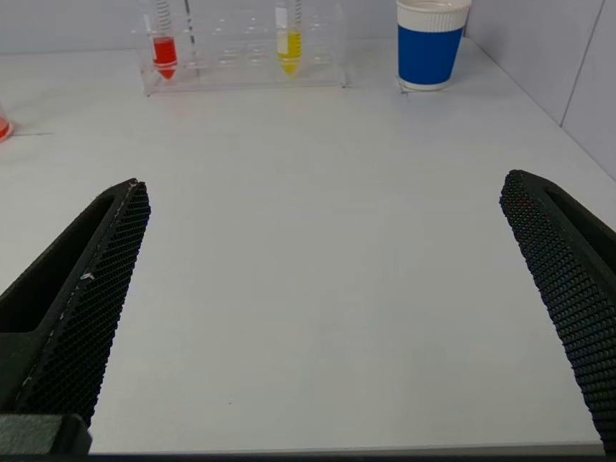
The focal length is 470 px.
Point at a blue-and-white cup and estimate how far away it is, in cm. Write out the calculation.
Position in the image: (427, 54)
Endpoints: (398, 41), (460, 41)
Size in the image = 460 − 398 = 62 px
True size ≈ 6.4 cm
Distance = focal length × true size ÷ size in the image = 470 × 6.4 ÷ 62 = 48.5 cm
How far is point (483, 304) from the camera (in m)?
0.280
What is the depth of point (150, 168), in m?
0.421
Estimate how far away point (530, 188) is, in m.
0.112
